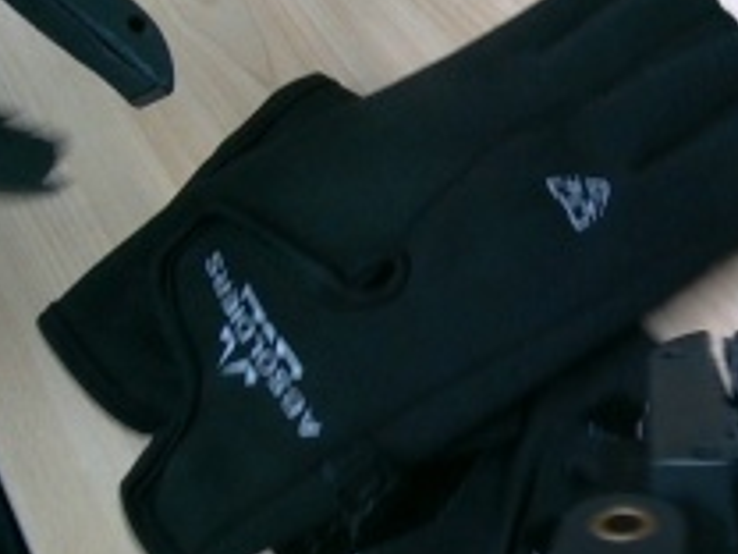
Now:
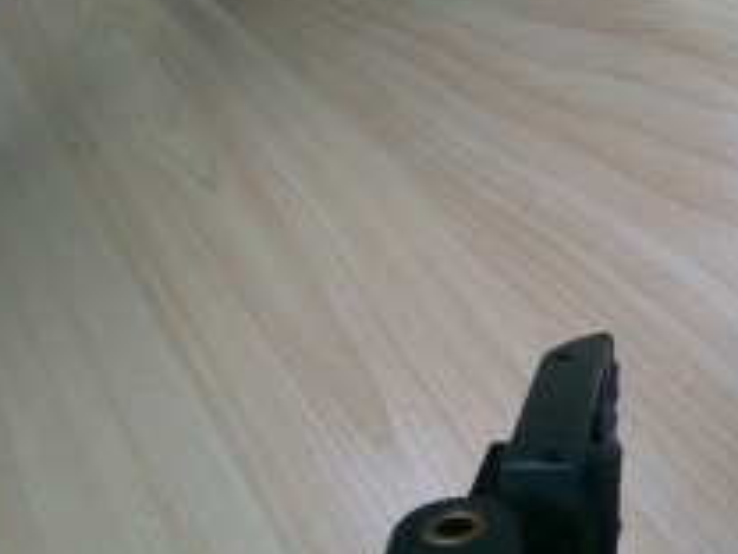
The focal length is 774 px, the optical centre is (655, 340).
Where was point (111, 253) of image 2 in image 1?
[143, 151]
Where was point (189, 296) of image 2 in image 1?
hidden
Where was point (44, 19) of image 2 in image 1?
out of view
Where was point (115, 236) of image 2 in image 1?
[146, 130]
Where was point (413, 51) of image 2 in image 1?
out of view
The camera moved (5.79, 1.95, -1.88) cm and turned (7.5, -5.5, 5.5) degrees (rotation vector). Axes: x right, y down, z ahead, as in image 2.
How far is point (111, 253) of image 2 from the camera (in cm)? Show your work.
Match in image 1: (143, 151)
Lens distortion: small
With the camera's turn undone = (143, 151) rotated by (-7.5, 5.5, -5.5) degrees = (242, 305)
Disparity in x = 242 − 111 = 131 px
Pixels from centre = 242 − 655 = -413 px
Depth = (focal length × move right − pixels from centre × move ahead) / disparity = (774 × 5.79 − (-413) × (-1.88)) / 131 = (4481.46 − 776.44) / 131 = 3705.02 / 131 = 28.3 cm
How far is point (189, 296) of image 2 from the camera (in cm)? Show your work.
Match in image 1: hidden, so can't triangulate
Estimated depth ≈ 25.7 cm
